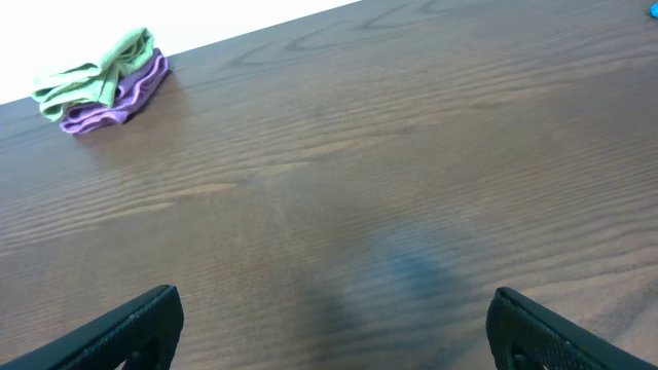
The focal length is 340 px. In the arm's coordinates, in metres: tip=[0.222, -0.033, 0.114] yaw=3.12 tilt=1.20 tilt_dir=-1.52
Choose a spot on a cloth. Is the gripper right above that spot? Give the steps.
Cloth: pixel (78, 82)
Spot straight below the gripper: below the image
Error right in the image ≈ -0.304 m
Error up in the image ≈ 0.297 m
Image right, in the arm's axes = (cos(yaw), sin(yaw)) = (cos(3.12), sin(3.12)) = (-1.000, 0.022)
Image up, in the arm's axes = (-sin(yaw), cos(yaw)) = (-0.022, -1.000)
Move = error right * image right + error up * image up = -0.304 * (-1.000, 0.022) + 0.297 * (-0.022, -1.000) = (0.297, -0.304) m
Goal = tip + move = (0.222, -0.033) + (0.297, -0.304) = (0.519, -0.337) m
Distance to move = sqrt(0.297^2 + (-0.304)^2) = 0.425 m
Lined up (within 0.02 m)? 0.425 >= 0.02, so no
